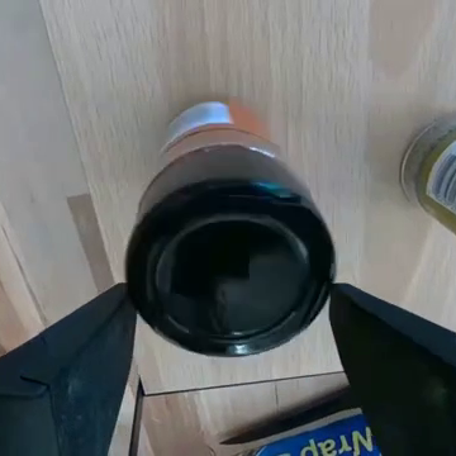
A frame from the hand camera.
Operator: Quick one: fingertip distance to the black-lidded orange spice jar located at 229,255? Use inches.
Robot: ~0.8 in
